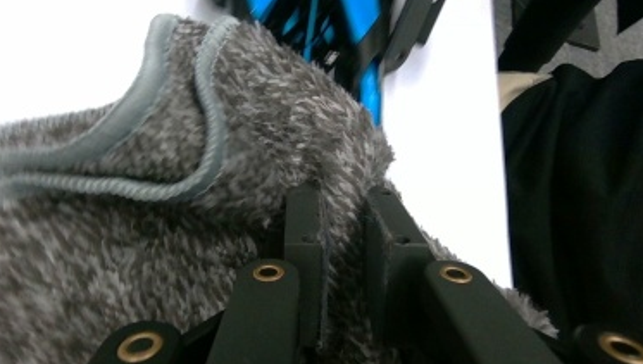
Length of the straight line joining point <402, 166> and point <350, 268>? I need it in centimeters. 8.3
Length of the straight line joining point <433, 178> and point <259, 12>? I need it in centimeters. 9.6
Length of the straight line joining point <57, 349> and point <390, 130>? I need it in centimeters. 13.6
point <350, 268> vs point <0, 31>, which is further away point <0, 31>
